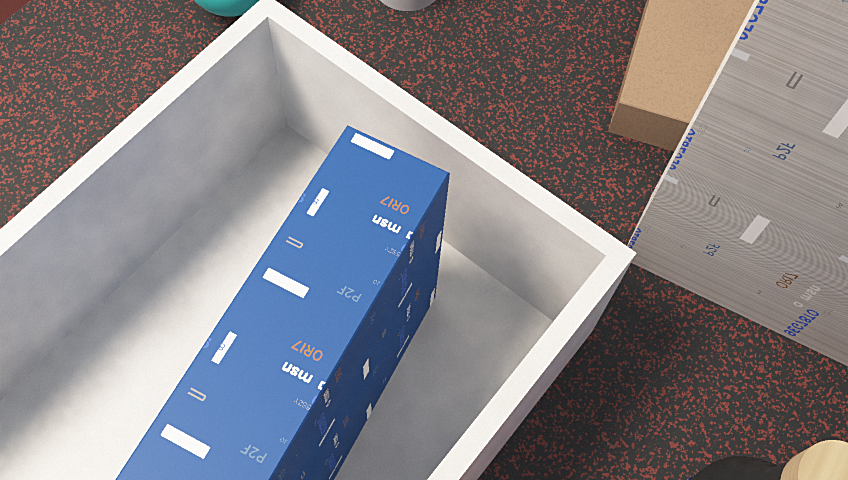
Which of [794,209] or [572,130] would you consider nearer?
[794,209]

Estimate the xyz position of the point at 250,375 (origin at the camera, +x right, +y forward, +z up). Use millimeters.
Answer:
(-75, 414, -59)

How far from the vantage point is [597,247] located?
1.628ft

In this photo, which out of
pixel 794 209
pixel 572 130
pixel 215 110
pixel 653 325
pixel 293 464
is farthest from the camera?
pixel 572 130

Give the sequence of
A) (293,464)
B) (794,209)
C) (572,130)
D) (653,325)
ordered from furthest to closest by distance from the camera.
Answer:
1. (572,130)
2. (653,325)
3. (794,209)
4. (293,464)

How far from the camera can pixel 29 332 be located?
550 mm

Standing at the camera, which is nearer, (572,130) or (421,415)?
(421,415)

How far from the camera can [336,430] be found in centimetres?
48.9

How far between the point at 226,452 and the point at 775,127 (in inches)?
11.44

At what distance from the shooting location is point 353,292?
0.432 m

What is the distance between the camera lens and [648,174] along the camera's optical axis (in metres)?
0.654

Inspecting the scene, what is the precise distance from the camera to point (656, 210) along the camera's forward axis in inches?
22.00

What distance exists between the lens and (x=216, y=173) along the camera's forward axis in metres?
0.618

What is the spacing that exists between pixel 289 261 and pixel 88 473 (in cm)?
21.6

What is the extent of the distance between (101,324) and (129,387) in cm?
4.6

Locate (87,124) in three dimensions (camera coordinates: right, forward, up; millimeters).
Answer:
(-231, 656, 79)

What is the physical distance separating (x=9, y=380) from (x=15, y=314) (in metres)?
0.059

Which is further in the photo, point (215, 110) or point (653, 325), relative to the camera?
point (653, 325)

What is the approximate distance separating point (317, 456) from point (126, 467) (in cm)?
10.5

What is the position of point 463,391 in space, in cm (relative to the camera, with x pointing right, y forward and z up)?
(2.4, 58.2, -9.2)

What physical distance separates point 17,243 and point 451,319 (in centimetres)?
25.6

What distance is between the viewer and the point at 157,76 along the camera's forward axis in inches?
26.58

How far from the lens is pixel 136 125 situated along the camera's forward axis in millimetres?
518
